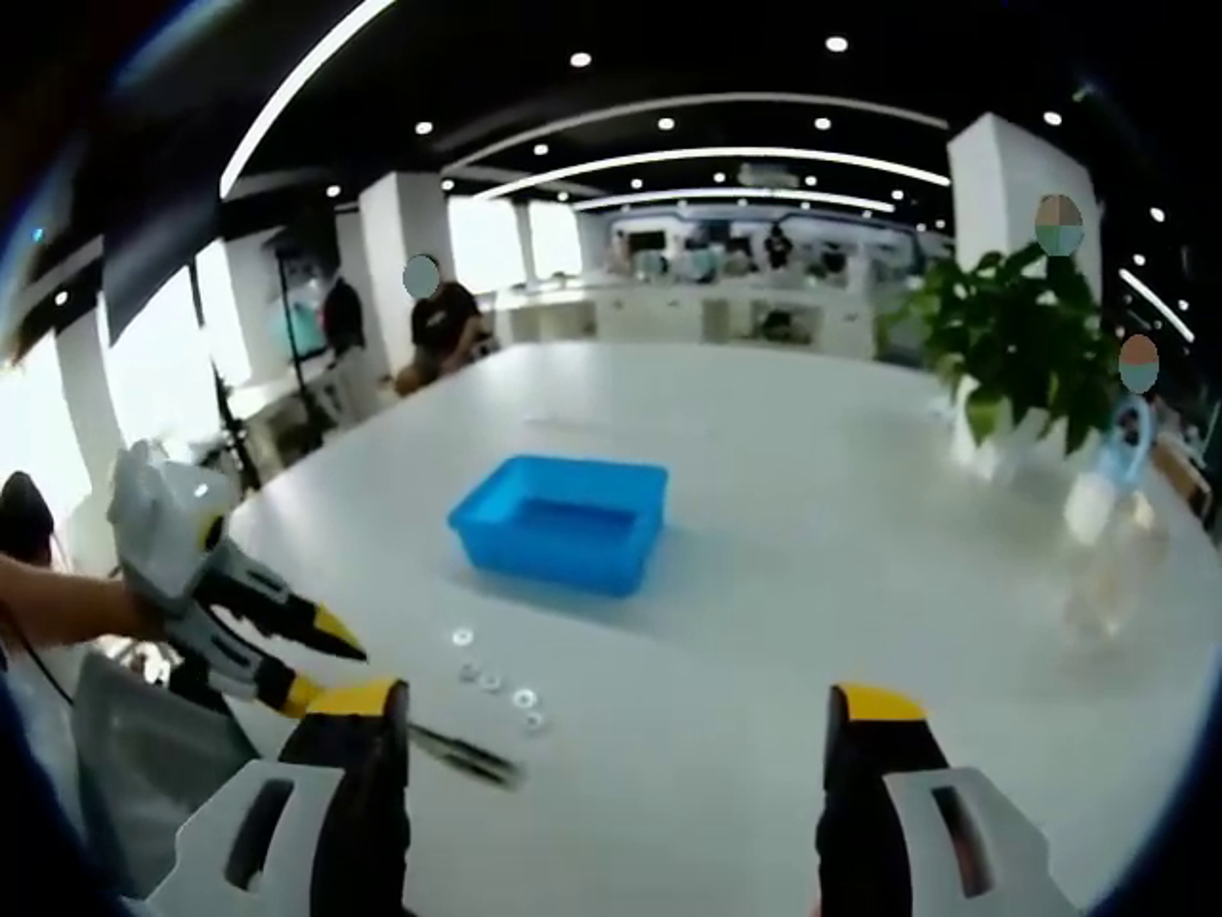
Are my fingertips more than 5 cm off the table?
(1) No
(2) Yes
2
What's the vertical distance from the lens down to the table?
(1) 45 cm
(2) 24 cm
2
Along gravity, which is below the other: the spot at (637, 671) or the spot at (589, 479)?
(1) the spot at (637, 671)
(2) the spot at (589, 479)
1
